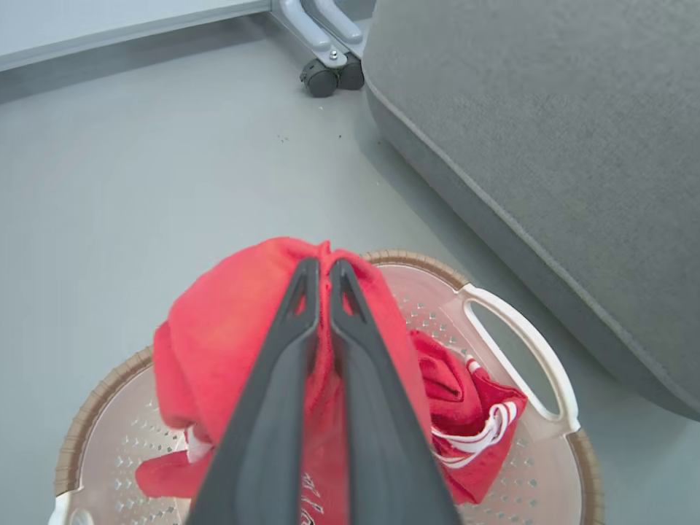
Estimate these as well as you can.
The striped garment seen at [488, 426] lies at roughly 24.5 centimetres from the camera.
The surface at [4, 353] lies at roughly 33.0 centimetres from the camera.
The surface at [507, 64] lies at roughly 30.4 centimetres from the camera.
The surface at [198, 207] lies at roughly 45.4 centimetres from the camera.
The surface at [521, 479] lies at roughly 27.5 centimetres from the camera.
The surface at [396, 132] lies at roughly 46.0 centimetres from the camera.
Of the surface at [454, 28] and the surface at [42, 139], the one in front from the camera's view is the surface at [454, 28].
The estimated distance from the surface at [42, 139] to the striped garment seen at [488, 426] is 63.9 centimetres.
